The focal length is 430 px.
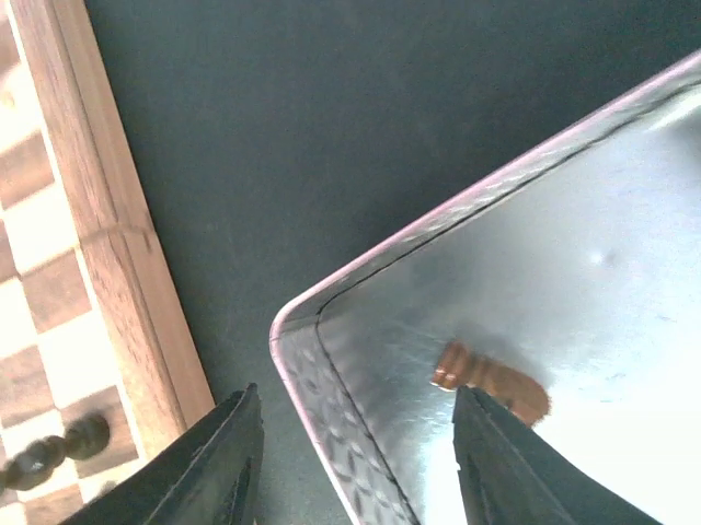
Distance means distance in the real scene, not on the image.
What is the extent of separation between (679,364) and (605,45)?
115mm

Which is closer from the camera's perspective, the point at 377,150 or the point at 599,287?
the point at 599,287

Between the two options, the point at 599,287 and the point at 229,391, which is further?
the point at 229,391

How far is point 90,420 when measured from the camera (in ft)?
0.54

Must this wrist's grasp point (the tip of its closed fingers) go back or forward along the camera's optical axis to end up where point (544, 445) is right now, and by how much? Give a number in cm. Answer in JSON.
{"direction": "back", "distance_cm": 3.1}

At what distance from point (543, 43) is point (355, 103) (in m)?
0.07

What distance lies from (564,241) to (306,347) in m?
0.10

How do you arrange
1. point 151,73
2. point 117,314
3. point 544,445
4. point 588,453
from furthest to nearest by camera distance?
point 151,73 > point 117,314 > point 588,453 > point 544,445

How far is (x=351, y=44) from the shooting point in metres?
0.18

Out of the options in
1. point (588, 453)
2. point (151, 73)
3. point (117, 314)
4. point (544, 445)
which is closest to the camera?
point (544, 445)

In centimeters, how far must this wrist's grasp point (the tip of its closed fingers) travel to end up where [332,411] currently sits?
4.9

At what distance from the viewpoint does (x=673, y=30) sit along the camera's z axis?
148 mm

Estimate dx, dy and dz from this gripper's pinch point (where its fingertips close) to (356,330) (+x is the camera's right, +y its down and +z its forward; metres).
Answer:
(0.001, -0.007, 0.072)

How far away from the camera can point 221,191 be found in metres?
0.19

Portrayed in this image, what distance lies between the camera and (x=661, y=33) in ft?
0.49

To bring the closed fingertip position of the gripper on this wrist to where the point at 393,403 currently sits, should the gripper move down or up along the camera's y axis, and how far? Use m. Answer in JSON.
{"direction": "down", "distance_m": 0.019}

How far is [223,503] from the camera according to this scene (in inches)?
2.96

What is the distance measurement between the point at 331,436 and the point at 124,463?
0.09 meters

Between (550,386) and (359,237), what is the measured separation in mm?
88

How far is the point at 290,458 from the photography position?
17.2cm

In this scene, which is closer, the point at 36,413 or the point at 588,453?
the point at 588,453

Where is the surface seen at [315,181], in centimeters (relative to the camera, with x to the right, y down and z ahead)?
(-1.2, -3.4, 17.7)

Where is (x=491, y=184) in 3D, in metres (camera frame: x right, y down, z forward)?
(0.039, -0.022, 0.116)

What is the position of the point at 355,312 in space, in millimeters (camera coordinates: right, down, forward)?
(4, 19, 168)

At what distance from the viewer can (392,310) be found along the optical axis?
0.17 m

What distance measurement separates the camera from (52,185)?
0.584 feet

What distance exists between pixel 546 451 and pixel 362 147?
0.442 feet
